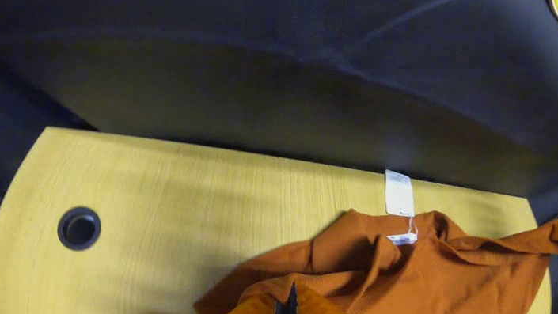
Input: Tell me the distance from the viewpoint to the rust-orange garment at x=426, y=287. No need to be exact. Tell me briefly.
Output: Roughly 23 cm from the viewpoint.
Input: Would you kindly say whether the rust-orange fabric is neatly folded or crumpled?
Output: The rust-orange fabric is lying crumpled.
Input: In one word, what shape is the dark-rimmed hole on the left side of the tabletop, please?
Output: Round
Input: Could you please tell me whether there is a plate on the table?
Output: No, there is no plate on the table.
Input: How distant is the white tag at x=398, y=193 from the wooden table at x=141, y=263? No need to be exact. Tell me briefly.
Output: Roughly 34 cm in a straight line.
